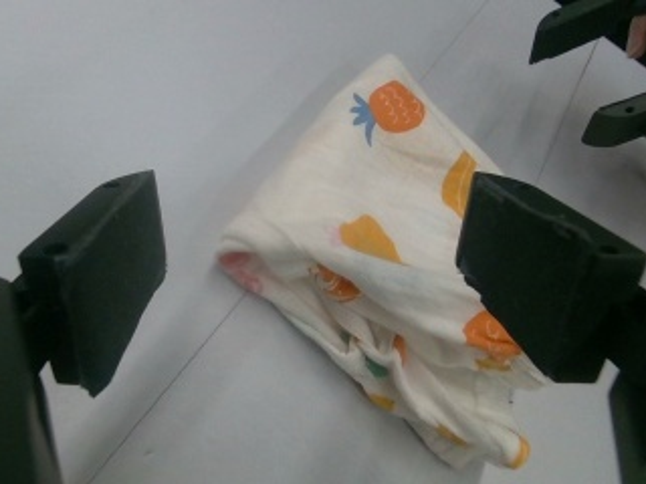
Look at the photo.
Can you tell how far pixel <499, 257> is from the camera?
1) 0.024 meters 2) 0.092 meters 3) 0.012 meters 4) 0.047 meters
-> 2
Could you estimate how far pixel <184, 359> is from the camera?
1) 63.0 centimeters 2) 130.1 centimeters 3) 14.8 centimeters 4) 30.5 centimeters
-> 3
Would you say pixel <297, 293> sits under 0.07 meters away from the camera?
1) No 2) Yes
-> 1
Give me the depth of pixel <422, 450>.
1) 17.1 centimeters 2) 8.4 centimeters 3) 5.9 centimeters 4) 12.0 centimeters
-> 1
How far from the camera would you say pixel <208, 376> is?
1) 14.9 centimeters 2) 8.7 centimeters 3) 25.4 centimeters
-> 1
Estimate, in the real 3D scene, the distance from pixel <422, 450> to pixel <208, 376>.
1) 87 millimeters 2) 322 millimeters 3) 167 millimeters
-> 1
